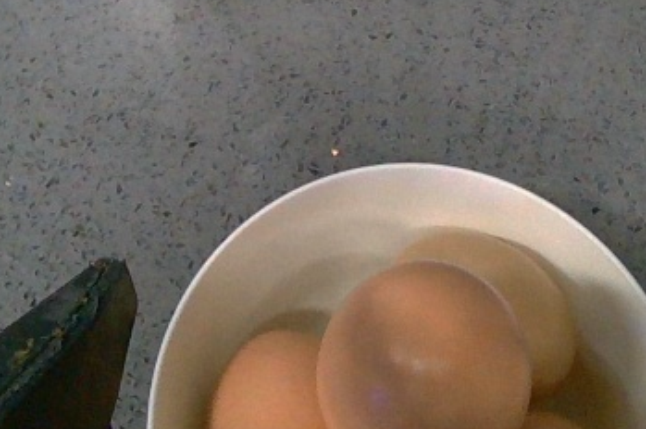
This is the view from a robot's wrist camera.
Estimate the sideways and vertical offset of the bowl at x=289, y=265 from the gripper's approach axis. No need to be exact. 3 centimeters to the left; 6 centimeters down
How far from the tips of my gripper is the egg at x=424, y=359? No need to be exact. 3 centimeters
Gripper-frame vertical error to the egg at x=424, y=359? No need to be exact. 3 centimeters down
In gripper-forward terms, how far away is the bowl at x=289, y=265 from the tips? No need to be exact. 7 centimeters
